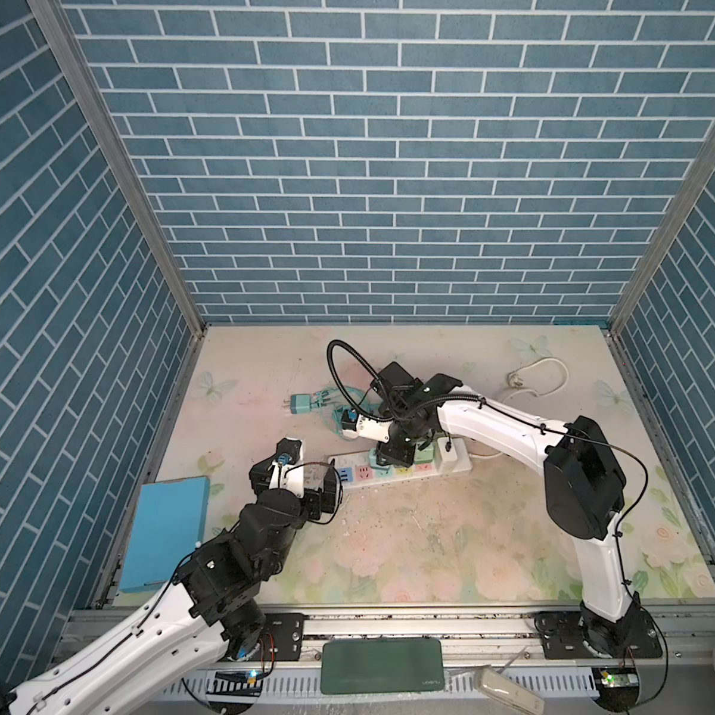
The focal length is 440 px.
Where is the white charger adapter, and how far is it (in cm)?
(450, 459), 88.4 cm
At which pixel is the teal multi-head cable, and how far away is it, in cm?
(343, 396), 78.1 cm
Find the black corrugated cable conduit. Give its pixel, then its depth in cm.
(335, 342), 74.6 cm
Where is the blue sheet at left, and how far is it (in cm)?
(168, 524), 85.0 cm
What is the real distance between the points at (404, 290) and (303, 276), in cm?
27.1
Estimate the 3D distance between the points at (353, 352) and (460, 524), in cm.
42.7
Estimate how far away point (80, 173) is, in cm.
80.6
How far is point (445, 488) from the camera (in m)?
0.93
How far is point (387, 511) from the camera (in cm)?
89.9
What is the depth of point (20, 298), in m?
0.67
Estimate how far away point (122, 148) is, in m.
0.89
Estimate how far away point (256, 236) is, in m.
1.06
